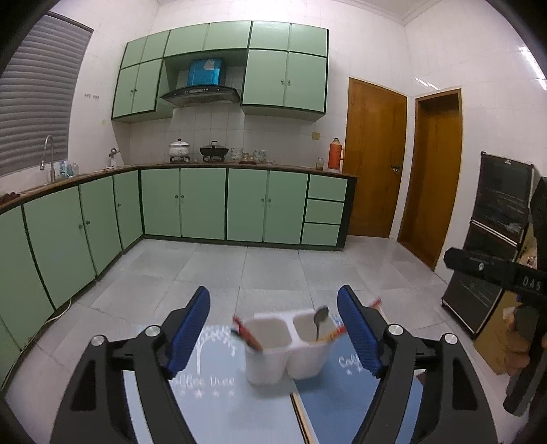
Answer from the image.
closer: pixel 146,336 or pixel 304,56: Pixel 146,336
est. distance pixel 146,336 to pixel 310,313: 0.31m
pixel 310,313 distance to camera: 0.34m
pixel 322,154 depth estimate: 2.27m
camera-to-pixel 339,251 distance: 2.11m
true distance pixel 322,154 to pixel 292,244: 1.11m
